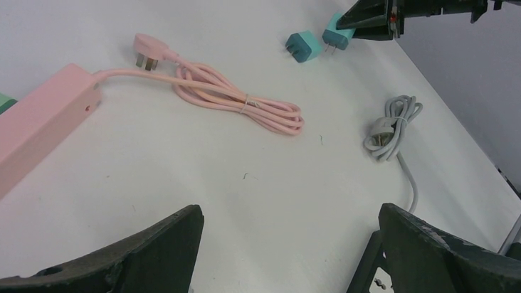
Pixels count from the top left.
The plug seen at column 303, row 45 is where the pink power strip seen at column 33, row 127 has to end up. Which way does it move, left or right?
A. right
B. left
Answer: A. right
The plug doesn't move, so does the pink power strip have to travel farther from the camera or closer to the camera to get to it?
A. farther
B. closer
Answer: A. farther
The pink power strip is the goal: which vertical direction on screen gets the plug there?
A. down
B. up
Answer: A. down
